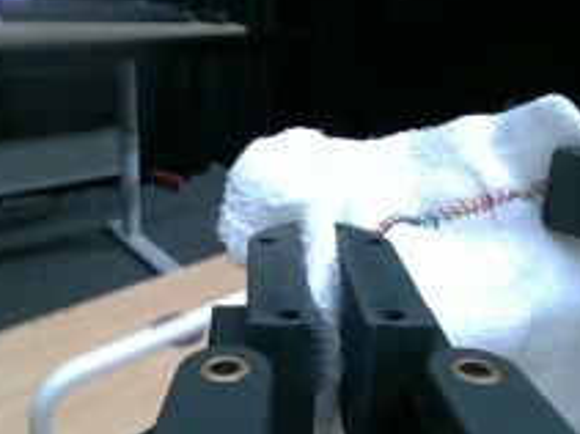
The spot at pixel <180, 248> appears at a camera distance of 2.0 m.
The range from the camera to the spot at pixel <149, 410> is 0.4 m.
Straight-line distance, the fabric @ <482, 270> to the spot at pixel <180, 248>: 1.9 m.
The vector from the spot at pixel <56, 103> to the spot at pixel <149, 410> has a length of 1.8 m.
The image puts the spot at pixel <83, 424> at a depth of 0.4 m.
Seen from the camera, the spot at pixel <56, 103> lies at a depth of 2.0 m.
